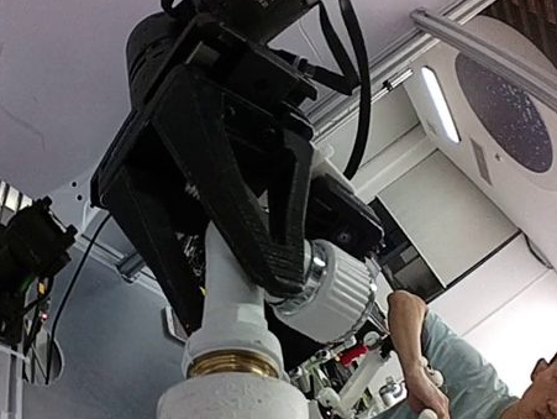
Query: Estimate the camera's range to point x=301, y=342. Use a full sentence.
Result: The z-distance from the camera to point x=301, y=342 is 6.4 in.
Query: Figure out the depth difference between point x=361, y=209 and the closer point x=268, y=110
Use a full sentence.
Result: In this image, point x=361, y=209 is behind point x=268, y=110 by roughly 1.9 in.
Query: What's the distance from my viewpoint to point x=20, y=113? Use a full sentence.
Result: Looking through the camera, point x=20, y=113 is about 20.6 in away.
